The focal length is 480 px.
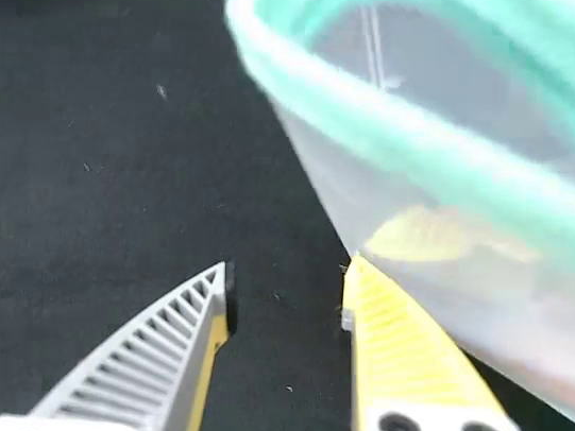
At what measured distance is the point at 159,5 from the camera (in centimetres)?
30.4

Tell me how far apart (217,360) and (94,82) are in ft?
0.580

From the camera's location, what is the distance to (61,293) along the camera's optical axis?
237 millimetres

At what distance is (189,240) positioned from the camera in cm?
25.2

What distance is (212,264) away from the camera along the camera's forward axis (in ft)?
0.814

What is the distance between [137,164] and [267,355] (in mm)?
125

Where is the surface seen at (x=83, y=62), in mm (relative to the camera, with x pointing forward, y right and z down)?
(286, -124, -93)

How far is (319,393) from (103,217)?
0.463ft

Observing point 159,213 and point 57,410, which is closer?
point 57,410

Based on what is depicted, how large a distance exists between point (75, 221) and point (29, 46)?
0.403 ft

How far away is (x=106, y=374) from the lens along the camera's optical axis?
9.0 centimetres

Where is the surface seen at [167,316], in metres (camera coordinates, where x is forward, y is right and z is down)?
(0.109, -0.027, 0.023)

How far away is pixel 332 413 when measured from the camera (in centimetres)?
22.9

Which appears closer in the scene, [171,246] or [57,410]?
[57,410]

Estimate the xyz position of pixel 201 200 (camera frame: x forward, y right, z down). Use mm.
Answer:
(260, -47, -8)

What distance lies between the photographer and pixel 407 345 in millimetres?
97

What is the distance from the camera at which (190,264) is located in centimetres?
24.7

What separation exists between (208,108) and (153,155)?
4.3 centimetres

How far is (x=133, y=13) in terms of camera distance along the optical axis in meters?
0.301

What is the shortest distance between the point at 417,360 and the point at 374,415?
1.9 cm

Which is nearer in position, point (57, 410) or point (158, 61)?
point (57, 410)
